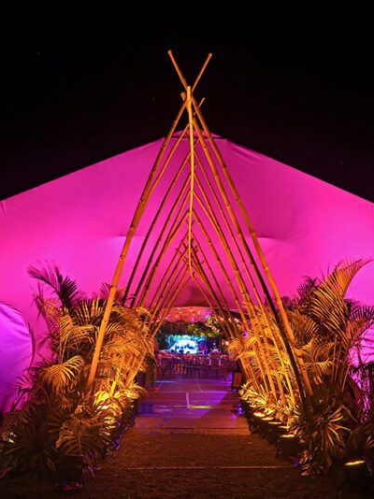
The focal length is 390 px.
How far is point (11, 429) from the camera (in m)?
4.074
